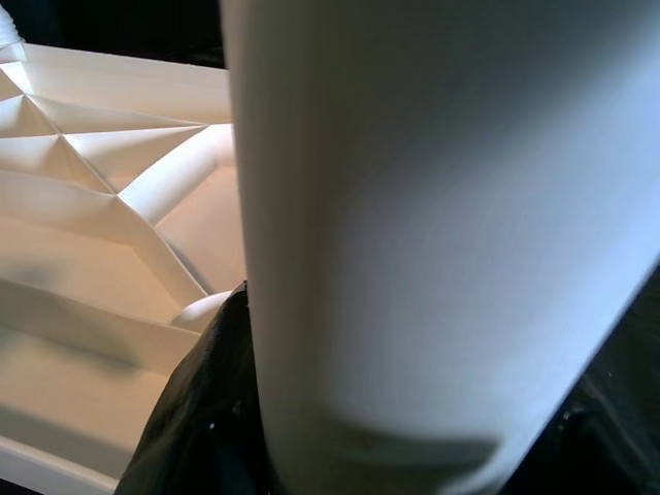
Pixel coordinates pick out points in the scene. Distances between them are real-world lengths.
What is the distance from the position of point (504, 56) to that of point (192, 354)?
5.9 cm

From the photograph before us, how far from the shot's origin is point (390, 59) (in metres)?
0.043

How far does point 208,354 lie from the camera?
2.48 inches

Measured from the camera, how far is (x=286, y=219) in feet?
0.175

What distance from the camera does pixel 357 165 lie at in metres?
0.047

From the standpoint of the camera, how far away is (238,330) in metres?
0.065

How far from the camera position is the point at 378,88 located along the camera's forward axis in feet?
0.144

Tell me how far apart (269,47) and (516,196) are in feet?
0.105

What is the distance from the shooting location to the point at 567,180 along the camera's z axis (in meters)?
0.047

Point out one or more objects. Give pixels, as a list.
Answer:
- ribbed underside [92, 206]
- leg [433, 206]

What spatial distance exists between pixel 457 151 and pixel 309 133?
0.65 inches

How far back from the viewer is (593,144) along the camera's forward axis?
0.045 meters

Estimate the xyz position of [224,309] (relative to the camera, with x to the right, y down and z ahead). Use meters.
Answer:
(-0.018, 0.011, 0.069)

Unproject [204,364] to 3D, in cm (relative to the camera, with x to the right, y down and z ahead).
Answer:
(-1.9, 1.8, 6.2)
